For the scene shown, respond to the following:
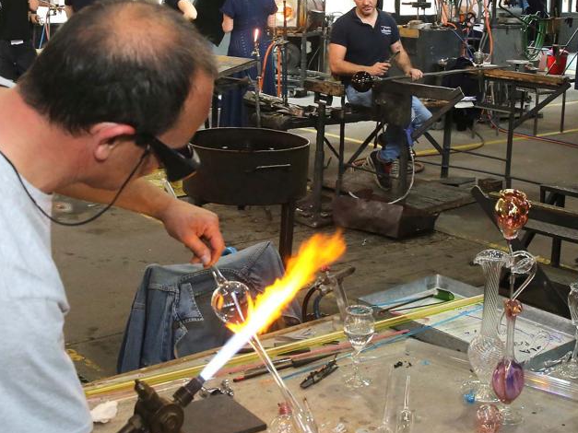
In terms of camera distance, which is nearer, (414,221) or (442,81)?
(414,221)

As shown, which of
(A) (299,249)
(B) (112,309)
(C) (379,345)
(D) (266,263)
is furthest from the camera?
(A) (299,249)

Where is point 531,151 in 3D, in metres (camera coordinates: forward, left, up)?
(9.19, -2.38, 0.65)

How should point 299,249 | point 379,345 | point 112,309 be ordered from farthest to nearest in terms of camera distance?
1. point 299,249
2. point 112,309
3. point 379,345

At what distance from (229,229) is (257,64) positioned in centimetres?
176

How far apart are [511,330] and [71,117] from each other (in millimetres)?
1326

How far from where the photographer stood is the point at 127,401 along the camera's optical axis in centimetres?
207

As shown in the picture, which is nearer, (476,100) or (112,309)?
(112,309)

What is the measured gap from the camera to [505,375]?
2083 mm

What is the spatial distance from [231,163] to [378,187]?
10.7 ft

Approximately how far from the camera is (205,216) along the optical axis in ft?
6.67

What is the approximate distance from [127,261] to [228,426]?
3.66 meters

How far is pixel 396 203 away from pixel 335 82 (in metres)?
0.96

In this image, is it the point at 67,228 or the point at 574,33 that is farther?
the point at 574,33

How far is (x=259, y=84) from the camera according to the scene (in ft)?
25.7

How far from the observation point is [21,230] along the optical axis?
3.75 ft

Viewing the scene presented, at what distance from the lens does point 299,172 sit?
4519 millimetres

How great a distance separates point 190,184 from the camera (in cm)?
471

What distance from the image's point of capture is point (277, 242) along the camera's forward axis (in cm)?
593

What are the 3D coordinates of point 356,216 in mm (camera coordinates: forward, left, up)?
(6314, -456, -1)

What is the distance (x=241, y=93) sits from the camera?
7.73 metres

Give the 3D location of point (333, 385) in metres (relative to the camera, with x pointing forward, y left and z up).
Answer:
(2.25, -0.10, -0.41)

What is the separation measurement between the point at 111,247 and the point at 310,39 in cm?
664
